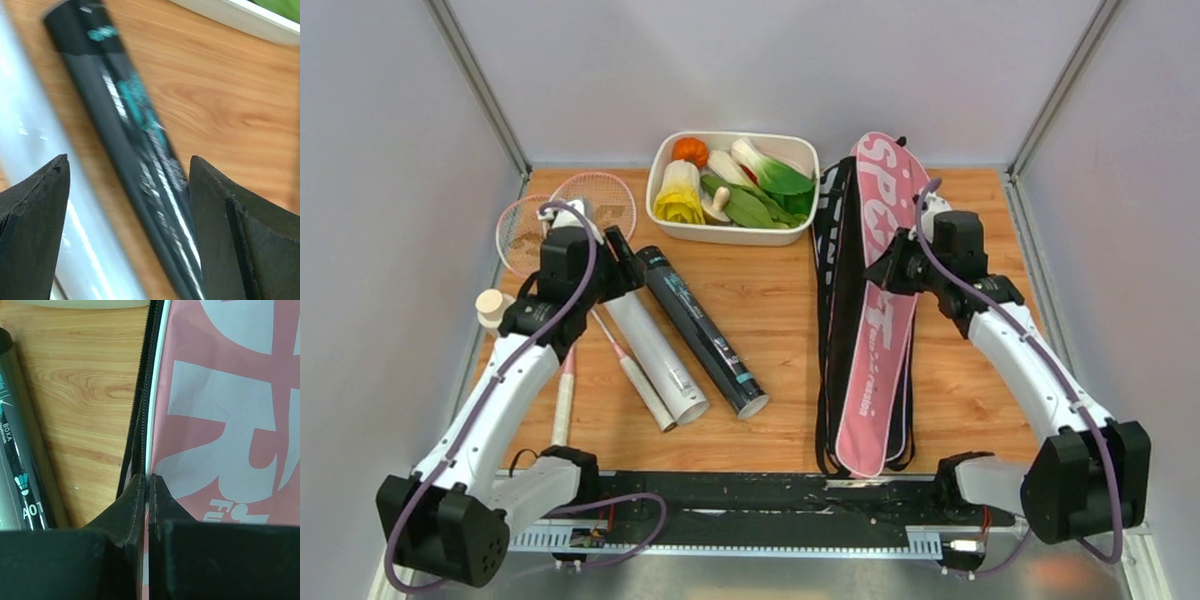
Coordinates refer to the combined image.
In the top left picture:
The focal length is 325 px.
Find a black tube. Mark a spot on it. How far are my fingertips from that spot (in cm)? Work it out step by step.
Where the fingertips would meet: pixel (129, 161), depth ~ 14.9 cm
Black tube: pixel (124, 90), depth ~ 29.4 cm
Forward = object depth - fingertip depth = 29.4 - 14.9 = 14.5 cm
Right of the fingertips ~ -0.6 cm
Down from the fingertips ~ -4.7 cm
Total distance = sqrt(forward**2 + right**2 + down**2) = sqrt(14.5**2 + (-0.6)**2 + (-4.7)**2) = 15.3 cm
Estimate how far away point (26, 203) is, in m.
0.09
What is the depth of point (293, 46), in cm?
46.2
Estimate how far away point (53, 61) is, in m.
0.34
